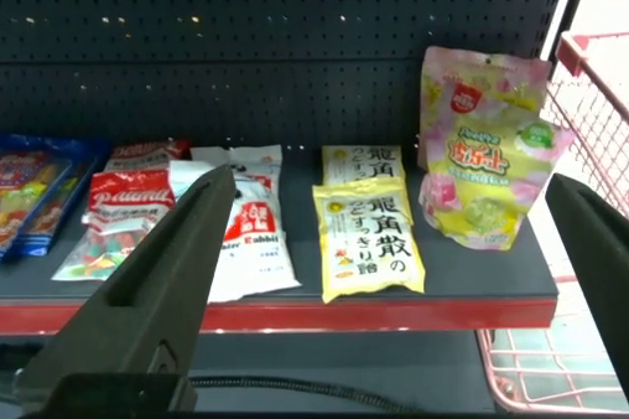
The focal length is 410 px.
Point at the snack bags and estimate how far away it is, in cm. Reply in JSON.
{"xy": [364, 226], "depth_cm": 54.3}
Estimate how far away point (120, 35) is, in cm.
54.1
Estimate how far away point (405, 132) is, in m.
0.660
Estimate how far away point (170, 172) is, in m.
0.532
